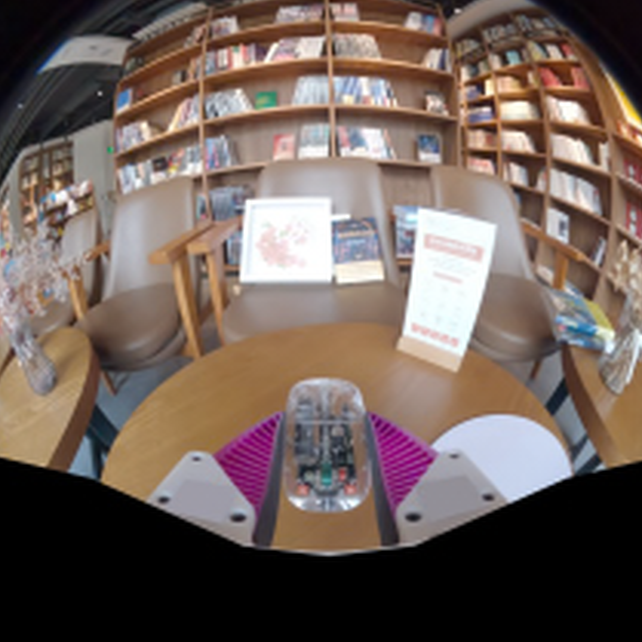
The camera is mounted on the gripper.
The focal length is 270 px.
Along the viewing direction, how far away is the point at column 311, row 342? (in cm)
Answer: I'd say 44.8 cm.
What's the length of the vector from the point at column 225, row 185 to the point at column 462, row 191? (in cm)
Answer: Approximately 170.1 cm.
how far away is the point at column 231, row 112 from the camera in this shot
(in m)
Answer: I'd estimate 1.292 m.
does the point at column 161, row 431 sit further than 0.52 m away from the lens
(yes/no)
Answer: No.
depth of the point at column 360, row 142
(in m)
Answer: Depth: 1.461 m.
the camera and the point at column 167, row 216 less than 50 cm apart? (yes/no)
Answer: No.
